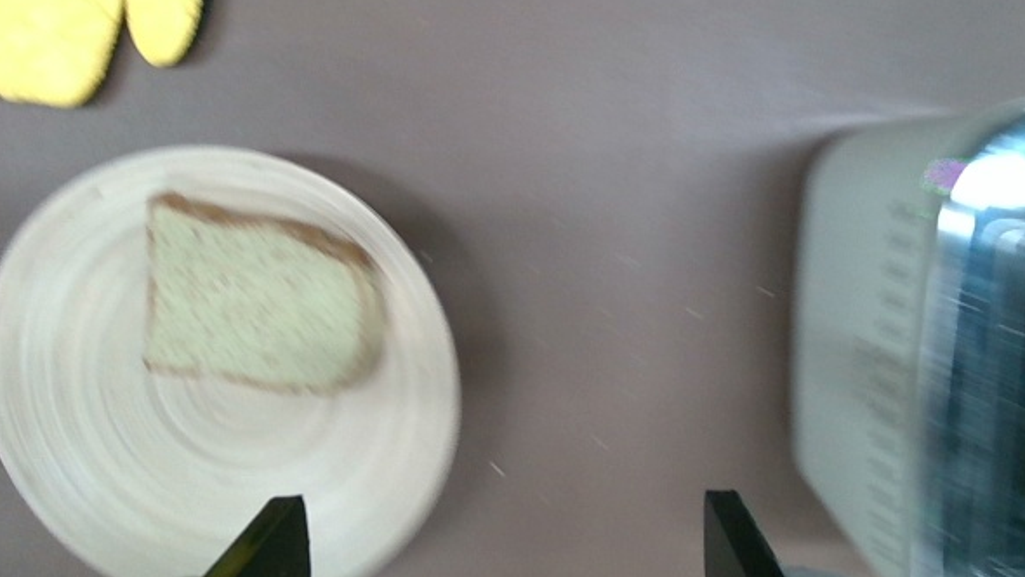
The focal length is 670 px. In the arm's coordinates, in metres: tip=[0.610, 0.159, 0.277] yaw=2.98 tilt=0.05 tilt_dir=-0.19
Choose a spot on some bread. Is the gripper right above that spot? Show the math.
Bread: at (266, 301)
Going straight down, the gripper lands at: (553, 301)
Error right in the picture: about -0.181 m
Error up in the picture: about 0.005 m
Picture right, in the arm's axes = (cos(yaw), sin(yaw)) = (cos(2.98), sin(2.98)) = (-0.987, 0.161)
Picture up, in the arm's axes = (-sin(yaw), cos(yaw)) = (-0.161, -0.987)
Move = error right * picture right + error up * picture up = -0.181 * (-0.987, 0.161) + 0.005 * (-0.161, -0.987) = (0.178, -0.034) m
Target = tip + move = (0.610, 0.159) + (0.178, -0.034) = (0.788, 0.125) m
Length of the move = sqrt(0.178^2 + (-0.034)^2) = 0.181 m
Lined up (within 0.02 m)? 0.181 >= 0.02, so no
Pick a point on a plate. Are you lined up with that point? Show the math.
Plate: at (143, 466)
Going straight down, the gripper lands at: (553, 301)
Error right in the picture: about -0.279 m
Error up in the picture: about -0.109 m
Picture right, in the arm's axes = (cos(yaw), sin(yaw)) = (cos(2.98), sin(2.98)) = (-0.987, 0.161)
Picture up, in the arm's axes = (-sin(yaw), cos(yaw)) = (-0.161, -0.987)
Move = error right * picture right + error up * picture up = -0.279 * (-0.987, 0.161) + (-0.109) * (-0.161, -0.987) = (0.293, 0.063) m
Target = tip + move = (0.610, 0.159) + (0.293, 0.063) = (0.903, 0.222) m
Length of the move = sqrt(0.293^2 + 0.063^2) = 0.300 m
Lined up (within 0.02 m)? 0.300 >= 0.02, so no
